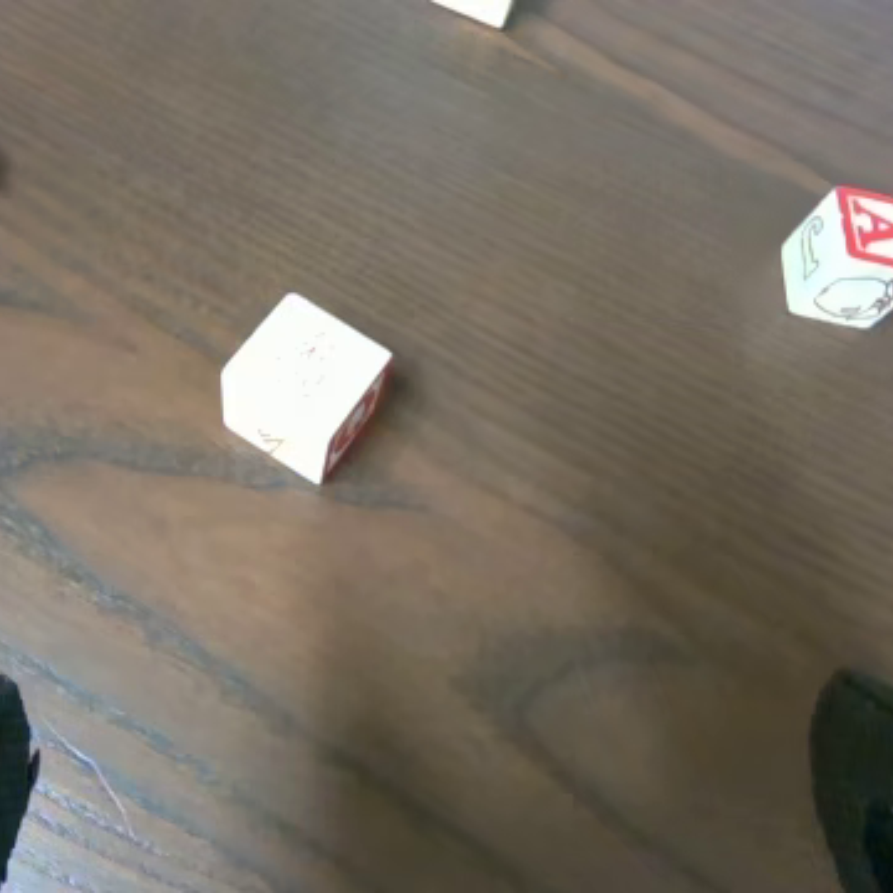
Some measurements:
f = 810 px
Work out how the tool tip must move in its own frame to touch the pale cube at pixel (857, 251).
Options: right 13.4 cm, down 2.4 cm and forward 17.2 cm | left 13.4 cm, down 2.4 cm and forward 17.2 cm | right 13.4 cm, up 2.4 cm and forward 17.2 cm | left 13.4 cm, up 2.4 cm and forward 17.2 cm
right 13.4 cm, up 2.4 cm and forward 17.2 cm
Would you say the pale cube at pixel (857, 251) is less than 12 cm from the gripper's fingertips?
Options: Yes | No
No
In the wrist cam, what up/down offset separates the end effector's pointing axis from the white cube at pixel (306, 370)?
up 0.8 cm
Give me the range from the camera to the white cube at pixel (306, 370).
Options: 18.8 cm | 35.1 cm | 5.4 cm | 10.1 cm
18.8 cm
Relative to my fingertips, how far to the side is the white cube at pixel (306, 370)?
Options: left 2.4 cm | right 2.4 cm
left 2.4 cm
